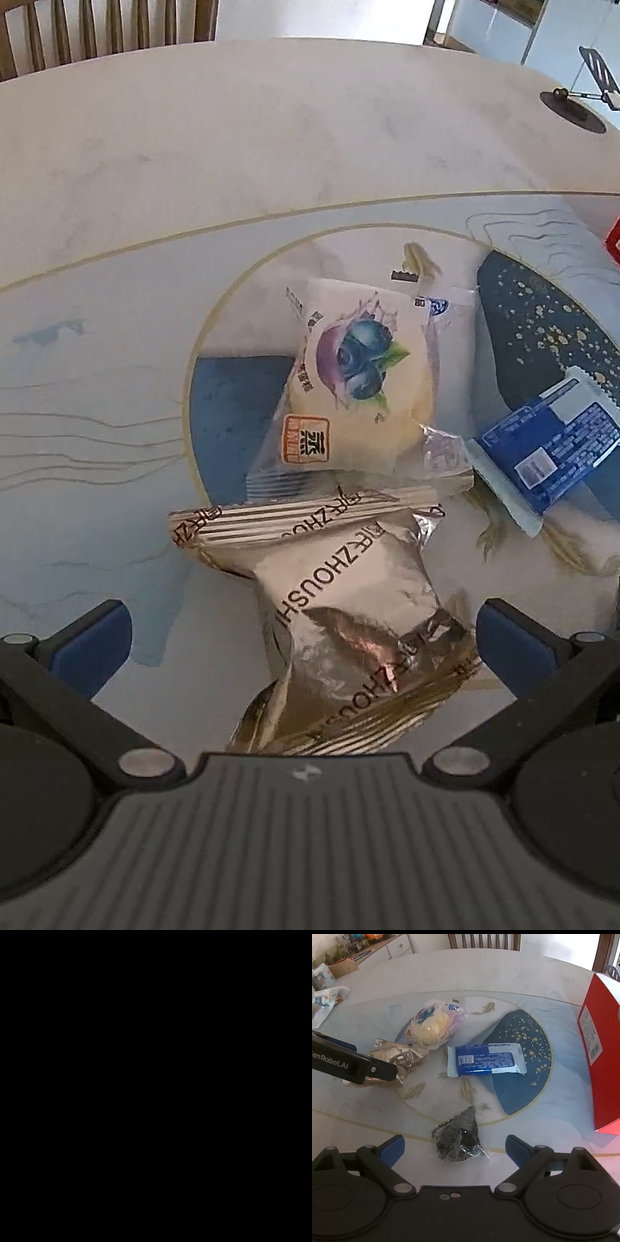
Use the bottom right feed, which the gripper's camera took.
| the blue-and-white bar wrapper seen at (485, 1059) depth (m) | 0.215 |
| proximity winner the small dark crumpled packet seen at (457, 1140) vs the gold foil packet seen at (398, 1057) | small dark crumpled packet |
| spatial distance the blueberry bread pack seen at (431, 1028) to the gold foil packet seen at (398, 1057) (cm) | 5.9 |
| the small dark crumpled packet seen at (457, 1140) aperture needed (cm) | 4.6 |
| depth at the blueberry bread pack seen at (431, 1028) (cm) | 22.2 |
